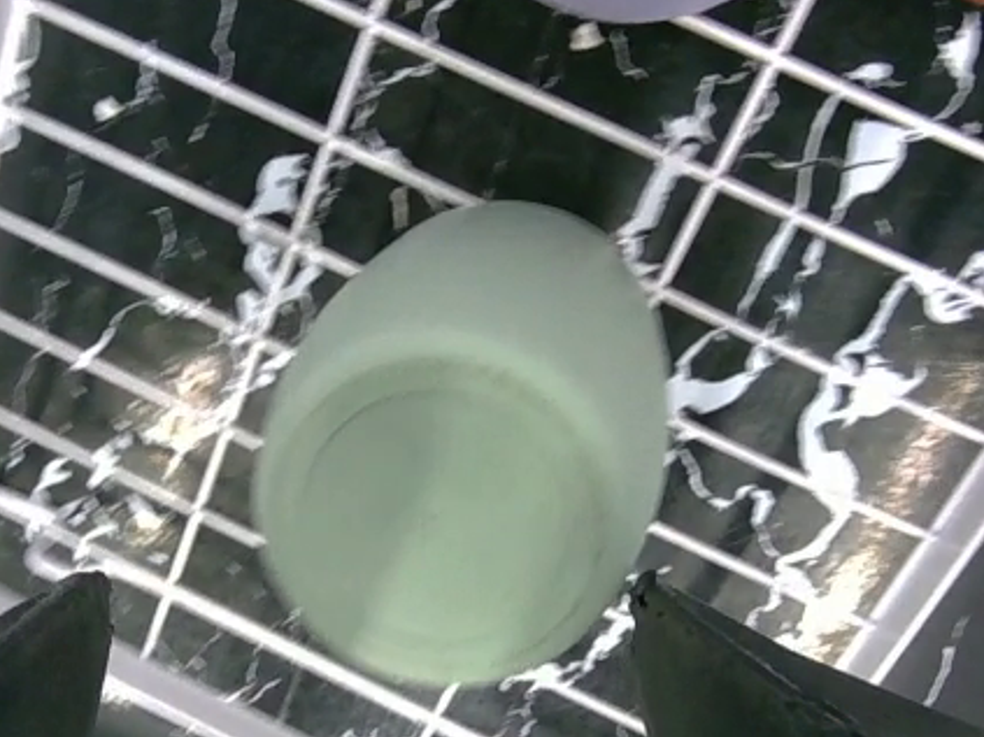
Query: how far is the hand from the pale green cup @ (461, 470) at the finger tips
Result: 2.9 centimeters
